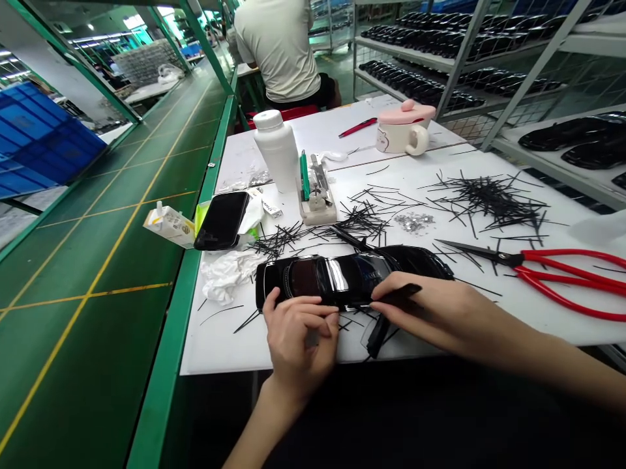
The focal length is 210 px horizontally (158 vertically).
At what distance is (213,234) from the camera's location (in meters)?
0.41

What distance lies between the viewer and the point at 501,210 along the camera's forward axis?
0.35m

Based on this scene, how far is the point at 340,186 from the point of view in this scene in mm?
436

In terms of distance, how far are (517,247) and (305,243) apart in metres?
0.28

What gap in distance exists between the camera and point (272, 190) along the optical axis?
0.47 meters

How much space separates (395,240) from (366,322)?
0.16 metres

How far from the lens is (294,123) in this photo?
68.4 centimetres

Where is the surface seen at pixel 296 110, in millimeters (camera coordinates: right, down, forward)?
(-131, -1214, 1515)

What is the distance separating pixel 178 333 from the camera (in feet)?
0.95

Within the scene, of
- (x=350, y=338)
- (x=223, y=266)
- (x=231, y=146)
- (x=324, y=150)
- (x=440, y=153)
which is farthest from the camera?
(x=231, y=146)

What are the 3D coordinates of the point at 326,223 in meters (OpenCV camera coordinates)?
(0.021, -0.025, 0.363)

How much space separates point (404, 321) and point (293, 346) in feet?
0.33

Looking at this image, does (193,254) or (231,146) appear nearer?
(193,254)

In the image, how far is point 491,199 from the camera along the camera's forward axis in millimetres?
367

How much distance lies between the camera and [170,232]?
0.33 meters

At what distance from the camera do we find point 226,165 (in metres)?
0.60

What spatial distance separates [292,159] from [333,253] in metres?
0.24

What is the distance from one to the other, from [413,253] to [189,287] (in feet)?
1.18

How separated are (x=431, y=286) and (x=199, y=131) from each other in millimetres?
1112

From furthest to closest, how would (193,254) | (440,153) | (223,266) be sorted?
(440,153), (193,254), (223,266)

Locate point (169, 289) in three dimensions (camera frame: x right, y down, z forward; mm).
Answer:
(-264, 133, 348)

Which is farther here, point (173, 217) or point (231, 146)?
point (231, 146)

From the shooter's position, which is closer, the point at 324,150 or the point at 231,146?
the point at 324,150
